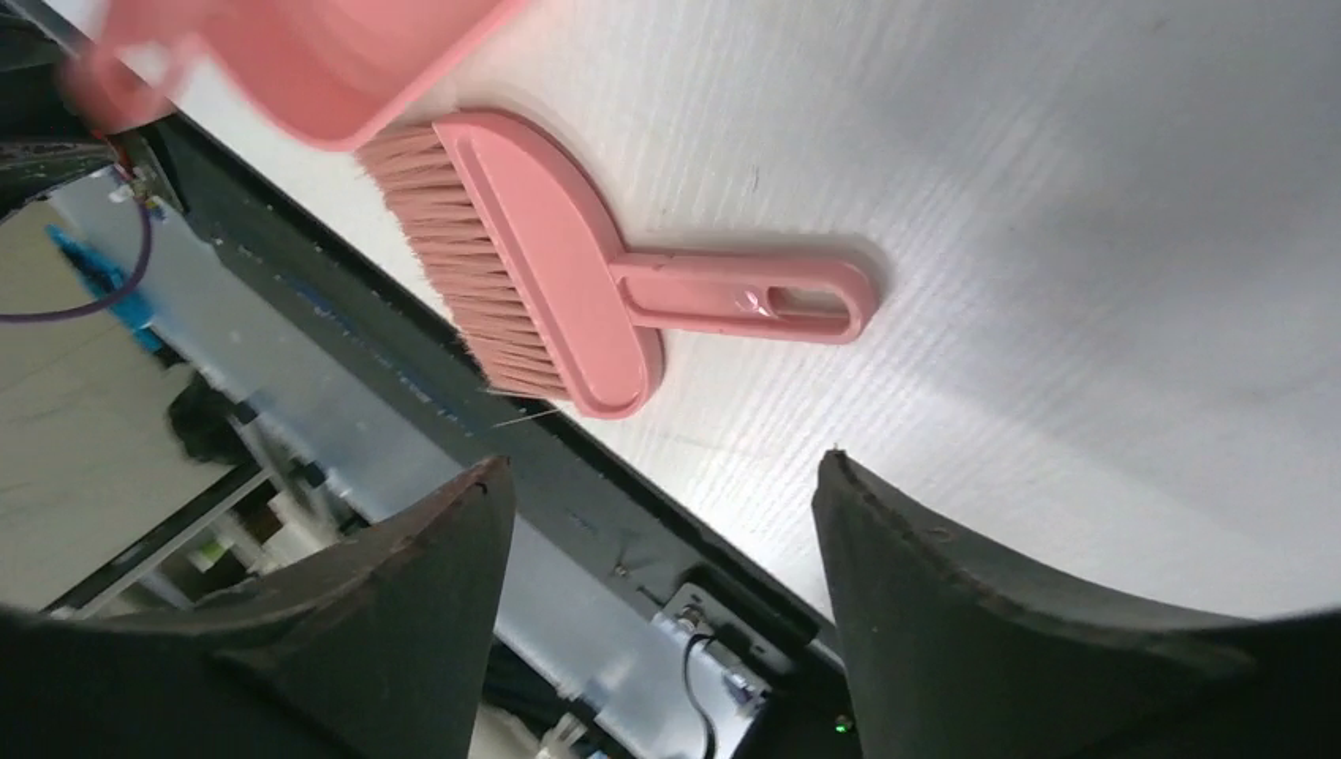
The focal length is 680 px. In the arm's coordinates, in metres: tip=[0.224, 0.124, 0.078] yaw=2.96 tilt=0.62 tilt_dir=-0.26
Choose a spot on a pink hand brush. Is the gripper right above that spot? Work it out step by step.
Pink hand brush: at (560, 301)
Going straight down, the gripper lands at: (794, 307)
Offset right in the picture ~ -0.086 m
Offset up in the picture ~ -0.037 m
Picture right, in the arm's axes = (cos(yaw), sin(yaw)) = (cos(2.96), sin(2.96)) = (-0.984, 0.181)
Picture up, in the arm's axes = (-sin(yaw), cos(yaw)) = (-0.181, -0.984)
Move = offset right * picture right + offset up * picture up = -0.086 * (-0.984, 0.181) + (-0.037) * (-0.181, -0.984) = (0.091, 0.021) m
New position = tip + move = (0.224, 0.124) + (0.091, 0.021) = (0.315, 0.145) m
Length of the move = sqrt(0.091**2 + 0.021**2) = 0.093 m
Lined up (within 0.02 m)? 0.093 >= 0.02, so no
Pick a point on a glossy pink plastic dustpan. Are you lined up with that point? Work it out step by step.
Glossy pink plastic dustpan: at (328, 62)
Going straight down, the gripper lands at: (794, 307)
Offset right in the picture ~ -0.180 m
Offset up in the picture ~ 0.023 m
Picture right, in the arm's axes = (cos(yaw), sin(yaw)) = (cos(2.96), sin(2.96)) = (-0.984, 0.181)
Picture up, in the arm's axes = (-sin(yaw), cos(yaw)) = (-0.181, -0.984)
Move = offset right * picture right + offset up * picture up = -0.180 * (-0.984, 0.181) + 0.023 * (-0.181, -0.984) = (0.173, -0.055) m
New position = tip + move = (0.224, 0.124) + (0.173, -0.055) = (0.397, 0.069) m
Length of the move = sqrt(0.173**2 + (-0.055)**2) = 0.182 m
Lined up (within 0.02 m)? 0.182 >= 0.02, so no
